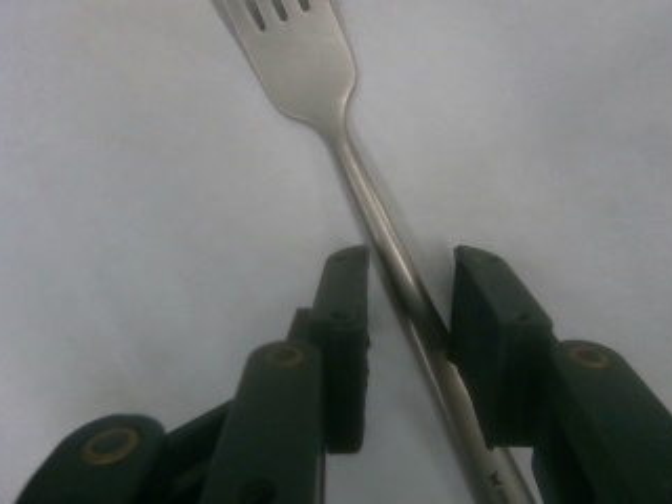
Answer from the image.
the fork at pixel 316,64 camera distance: 11.5 cm
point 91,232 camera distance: 12.2 cm
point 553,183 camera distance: 10.9 cm
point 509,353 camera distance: 6.8 cm
